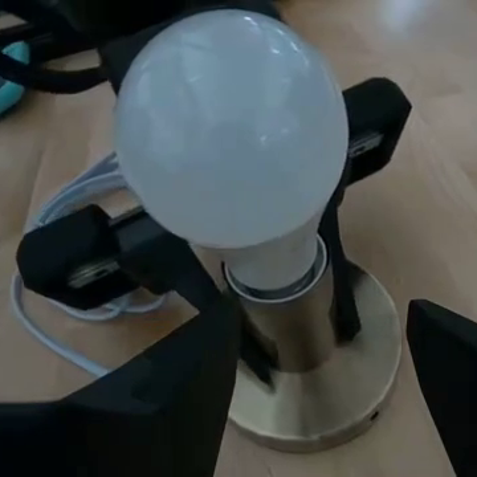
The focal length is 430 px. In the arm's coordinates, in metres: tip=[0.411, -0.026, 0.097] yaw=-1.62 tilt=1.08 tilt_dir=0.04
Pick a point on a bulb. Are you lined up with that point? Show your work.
Bulb: pixel (232, 126)
Spot straight below the gripper: (344, 431)
Gap right in the image ≈ -0.014 m
Gap up in the image ≈ 0.023 m
Image right, in the arm's axes = (cos(yaw), sin(yaw)) = (cos(-1.62), sin(-1.62)) = (-0.049, -0.999)
Image up, in the arm's axes = (-sin(yaw), cos(yaw)) = (0.999, -0.049)
Move = gap right × image right + gap up × image up = -0.014 × (-0.049, -0.999) + 0.023 × (0.999, -0.049) = (0.024, 0.013) m
New position = tip + move = (0.411, -0.026) + (0.024, 0.013) = (0.435, -0.013) m
Length of the move = √(0.024² + 0.013²) = 0.027 m
Lined up (within 0.02 m)? 0.027 ≥ 0.02, so no
